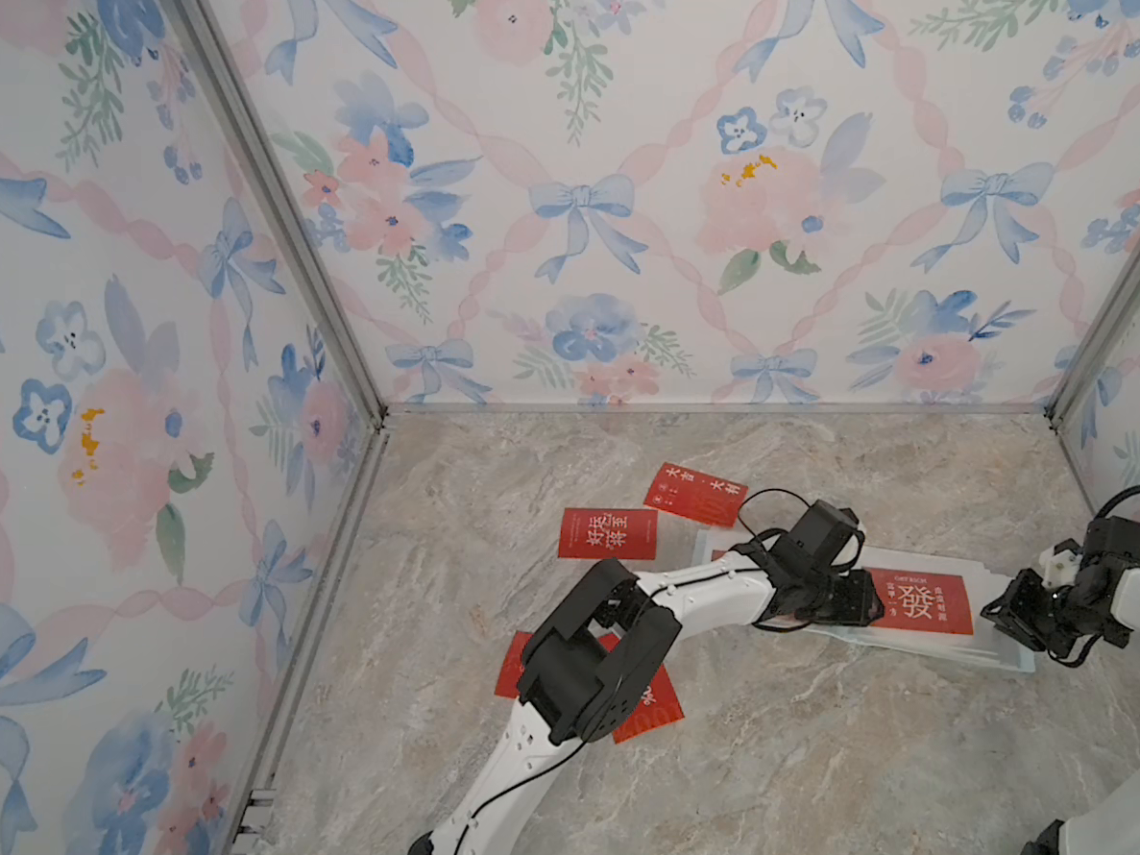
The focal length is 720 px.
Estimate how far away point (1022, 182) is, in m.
0.955
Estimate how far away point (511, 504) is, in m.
1.106
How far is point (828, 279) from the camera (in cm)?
107.4
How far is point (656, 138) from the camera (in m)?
0.920
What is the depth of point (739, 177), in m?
0.958
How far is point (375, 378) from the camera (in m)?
1.220
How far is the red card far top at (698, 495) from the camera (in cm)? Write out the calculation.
Actual span ≈ 14.2 cm
Edges: (654, 482), (742, 508)
Span in pixels = √((742 − 654)² + (508 − 482)²) = 92 px
Depth = focal length × actual span / span in pixels = 720 × 14.2 / 92 = 111.1 cm
